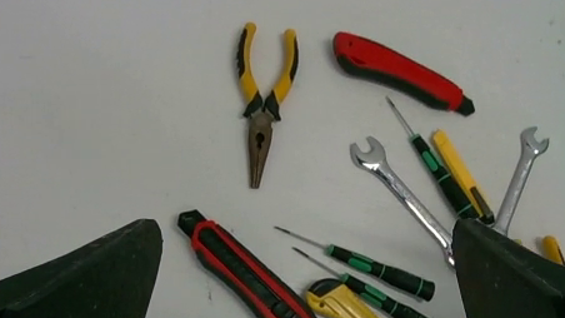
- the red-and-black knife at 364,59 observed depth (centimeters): 46.6
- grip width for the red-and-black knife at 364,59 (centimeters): 3.1
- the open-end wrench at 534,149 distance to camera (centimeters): 50.3
